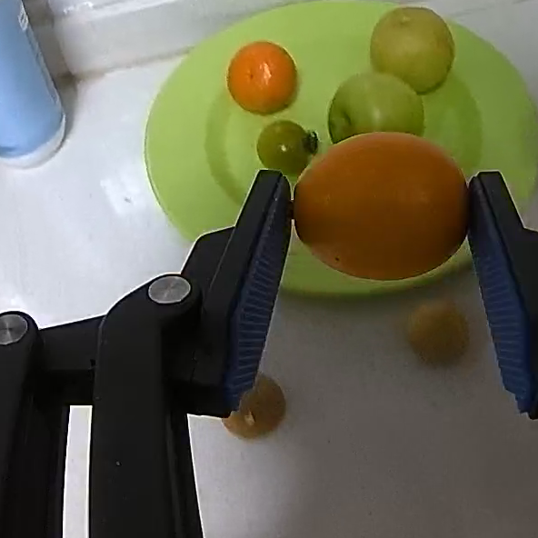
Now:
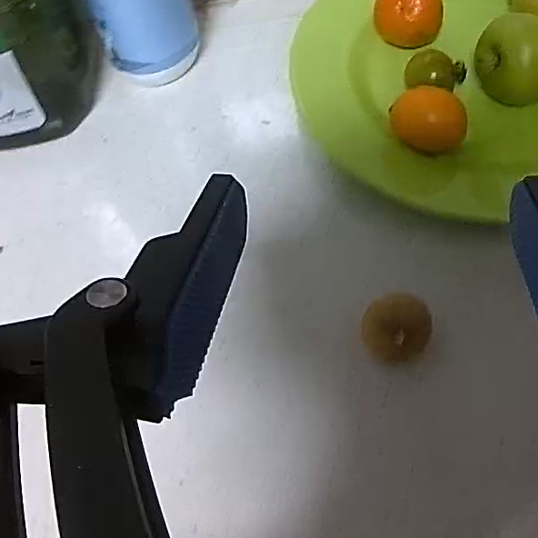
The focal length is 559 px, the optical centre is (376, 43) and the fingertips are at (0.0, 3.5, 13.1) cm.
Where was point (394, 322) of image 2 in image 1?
[243, 404]
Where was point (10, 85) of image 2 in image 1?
out of view
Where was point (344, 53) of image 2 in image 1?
[202, 124]
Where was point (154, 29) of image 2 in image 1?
[15, 113]
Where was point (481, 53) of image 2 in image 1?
[333, 116]
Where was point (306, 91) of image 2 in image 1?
[162, 168]
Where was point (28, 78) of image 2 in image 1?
out of view
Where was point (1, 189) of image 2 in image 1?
out of view
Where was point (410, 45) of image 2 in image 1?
[266, 112]
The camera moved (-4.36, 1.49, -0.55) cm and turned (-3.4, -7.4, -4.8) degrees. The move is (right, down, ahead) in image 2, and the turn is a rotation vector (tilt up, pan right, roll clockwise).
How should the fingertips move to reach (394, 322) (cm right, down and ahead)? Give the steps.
Match in image 1: (243, 404)
Lens distortion: too large to triangulate
Depth by eye ≈ 19.3 cm
Right of the camera ≈ 0.7 cm
Down from the camera ≈ 10.6 cm
From the fingertips = (right, down, depth) − fingertips = (0.7, 10.6, 19.3) − (0.0, 3.5, 13.1) = (0.7, 7.1, 6.2) cm
Is that point where the fingertips would close? no
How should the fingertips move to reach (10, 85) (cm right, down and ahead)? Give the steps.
Match in image 1: out of view, so can't triangulate
Depth by eye ≈ 24.5 cm
Right of the camera ≈ -19.1 cm
Down from the camera ≈ 2.2 cm
From the fingertips = (right, down, depth) − fingertips = (-19.1, 2.2, 24.5) − (0.0, 3.5, 13.1) = (-19.1, -1.3, 11.4) cm
Is that point where the fingertips would close? no
